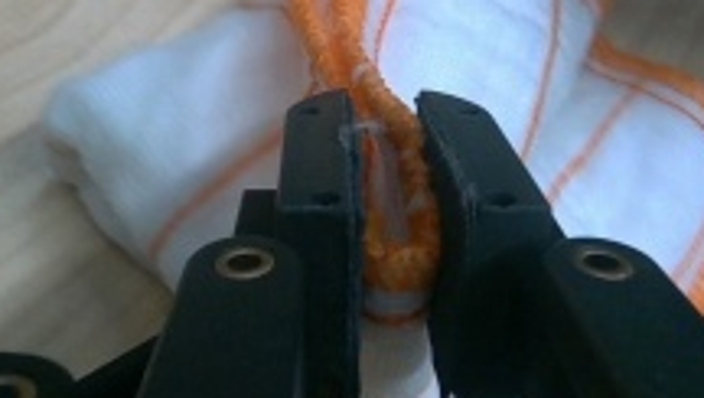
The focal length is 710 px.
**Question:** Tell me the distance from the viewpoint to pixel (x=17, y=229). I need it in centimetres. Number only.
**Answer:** 13.1

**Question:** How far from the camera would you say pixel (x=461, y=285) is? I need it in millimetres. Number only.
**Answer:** 76

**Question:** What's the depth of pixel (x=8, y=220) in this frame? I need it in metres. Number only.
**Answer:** 0.131

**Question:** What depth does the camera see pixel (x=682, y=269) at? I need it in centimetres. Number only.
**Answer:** 16.6

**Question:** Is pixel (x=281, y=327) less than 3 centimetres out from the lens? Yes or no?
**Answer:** no

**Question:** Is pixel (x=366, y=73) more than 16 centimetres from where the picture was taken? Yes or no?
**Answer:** no

